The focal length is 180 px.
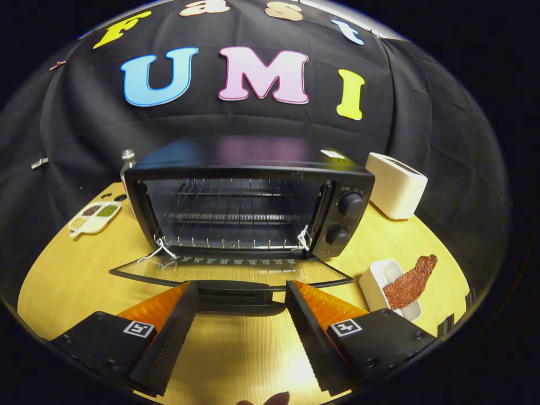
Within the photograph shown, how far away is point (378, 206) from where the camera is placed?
525mm

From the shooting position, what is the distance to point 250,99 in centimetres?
60.3

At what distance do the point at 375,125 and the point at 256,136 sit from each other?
2.577 ft

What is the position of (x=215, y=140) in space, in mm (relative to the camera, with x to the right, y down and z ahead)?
(-100, -138, 322)

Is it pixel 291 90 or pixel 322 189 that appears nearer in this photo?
pixel 322 189

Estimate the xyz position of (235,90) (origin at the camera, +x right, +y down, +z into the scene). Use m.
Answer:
(-0.109, -0.489, 0.569)

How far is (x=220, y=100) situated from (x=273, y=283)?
0.693m

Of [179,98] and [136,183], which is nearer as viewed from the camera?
[136,183]

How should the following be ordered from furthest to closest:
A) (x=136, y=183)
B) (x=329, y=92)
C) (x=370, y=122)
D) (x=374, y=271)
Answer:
(x=370, y=122) > (x=329, y=92) > (x=374, y=271) > (x=136, y=183)

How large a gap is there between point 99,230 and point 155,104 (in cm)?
56.2

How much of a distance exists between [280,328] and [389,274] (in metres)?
0.234

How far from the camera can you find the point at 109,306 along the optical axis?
0.526 feet

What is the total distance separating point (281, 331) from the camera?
0.625 feet

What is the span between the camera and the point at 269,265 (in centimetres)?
29.4

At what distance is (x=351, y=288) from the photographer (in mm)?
267

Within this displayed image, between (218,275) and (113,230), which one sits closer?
(218,275)

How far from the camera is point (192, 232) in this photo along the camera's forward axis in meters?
0.322

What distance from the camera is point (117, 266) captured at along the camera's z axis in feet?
0.788

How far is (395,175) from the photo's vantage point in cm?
44.6

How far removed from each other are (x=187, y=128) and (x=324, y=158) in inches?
22.87

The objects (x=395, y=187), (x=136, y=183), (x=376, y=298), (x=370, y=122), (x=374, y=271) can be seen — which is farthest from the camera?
(x=370, y=122)

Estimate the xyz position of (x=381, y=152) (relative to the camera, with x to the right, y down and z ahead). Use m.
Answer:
(0.650, -0.325, 0.877)

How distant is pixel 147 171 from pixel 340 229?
0.933ft
